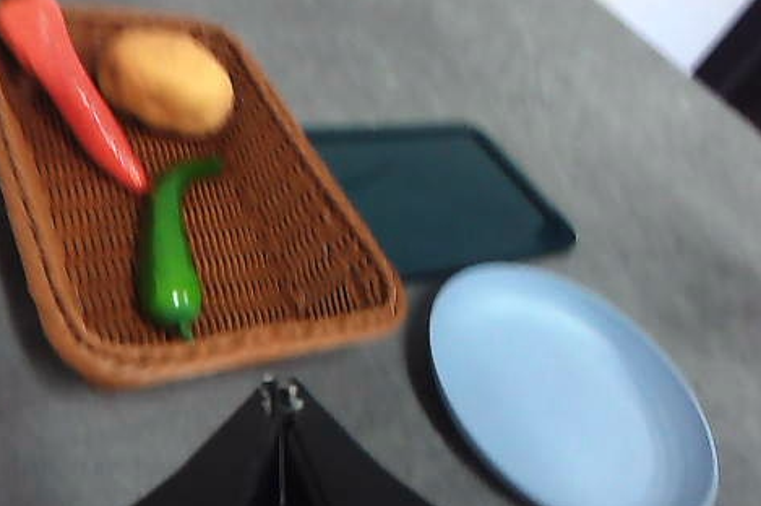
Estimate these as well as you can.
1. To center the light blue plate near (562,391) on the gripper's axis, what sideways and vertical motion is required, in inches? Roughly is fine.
7 in to the right, 7 in down
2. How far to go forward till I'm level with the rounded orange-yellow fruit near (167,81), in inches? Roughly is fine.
~14 in
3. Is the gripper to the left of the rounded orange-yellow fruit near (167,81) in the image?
no
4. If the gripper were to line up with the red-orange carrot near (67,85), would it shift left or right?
left
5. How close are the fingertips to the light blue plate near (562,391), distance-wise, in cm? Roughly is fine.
~40 cm
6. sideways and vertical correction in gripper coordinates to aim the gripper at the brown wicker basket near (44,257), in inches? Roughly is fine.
4 in to the left, 2 in down
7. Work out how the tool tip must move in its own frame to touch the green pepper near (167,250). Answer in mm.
61 mm to the left, 64 mm down, 257 mm forward
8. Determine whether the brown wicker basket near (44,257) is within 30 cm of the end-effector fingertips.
yes
